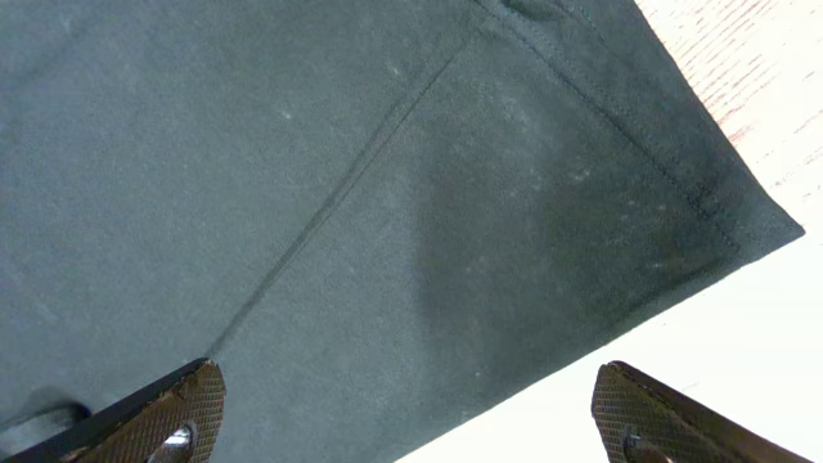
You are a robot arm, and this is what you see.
Robot, is the cloth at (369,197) under 5.3 centimeters from your finger tips? (yes/no)
no
